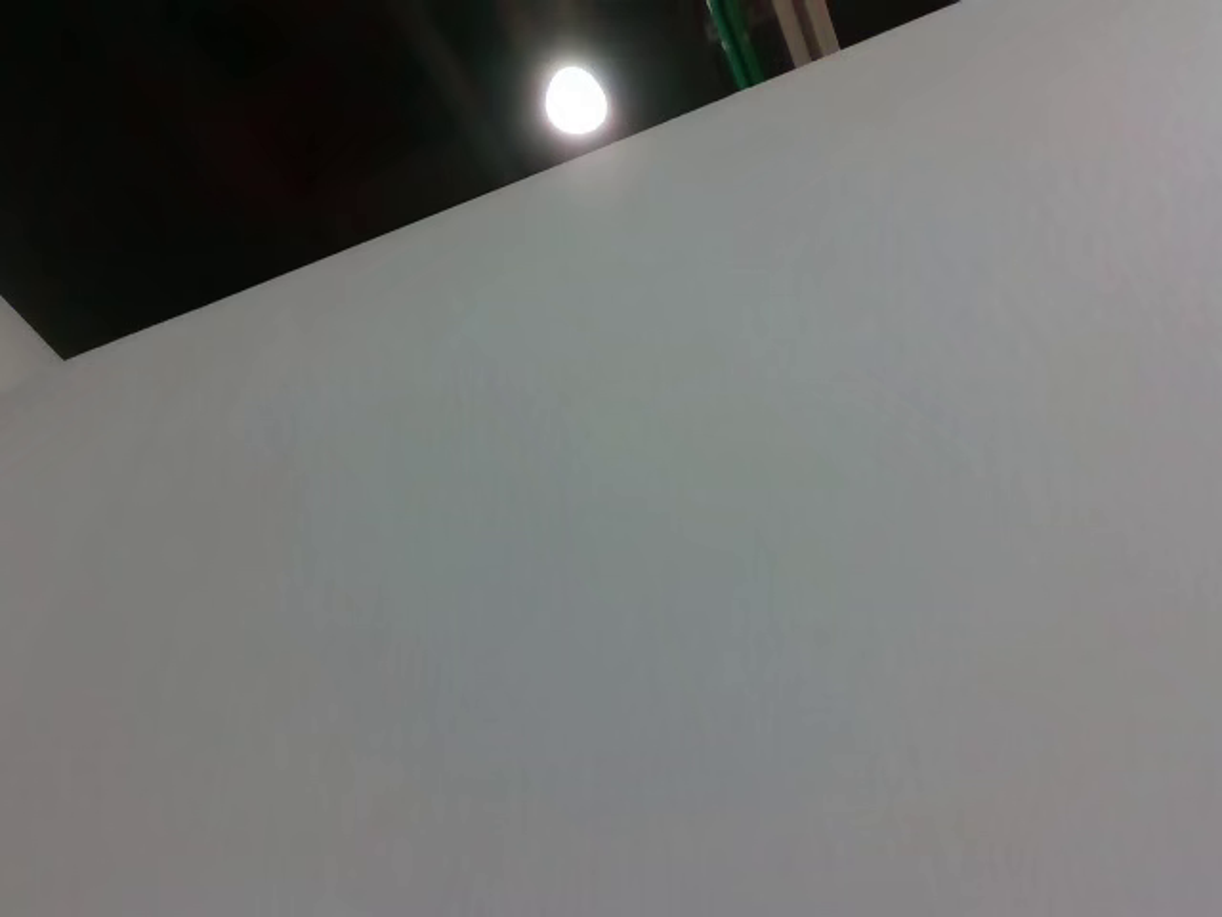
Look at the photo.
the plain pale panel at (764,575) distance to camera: 68.5 centimetres
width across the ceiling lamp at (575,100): 18.0 centimetres
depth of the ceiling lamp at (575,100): 323.0 centimetres
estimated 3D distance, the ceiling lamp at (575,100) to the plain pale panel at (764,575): 277.0 centimetres
